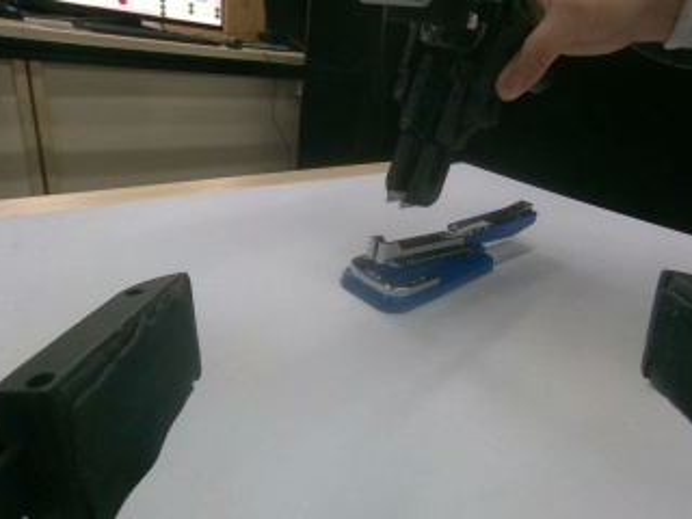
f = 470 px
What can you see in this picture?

An open blue stapler lies on a white table between your dark gripper fingers, while a hand holds a black device above it and part of a lit screen shows in the background.

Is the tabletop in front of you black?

No, the tabletop is white.

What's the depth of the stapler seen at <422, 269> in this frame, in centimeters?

33.0 cm

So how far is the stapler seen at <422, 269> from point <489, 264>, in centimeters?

7.9 cm

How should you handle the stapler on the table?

Grip it gently around the middle of its body and keep it level, since it is open and its parts could swing.

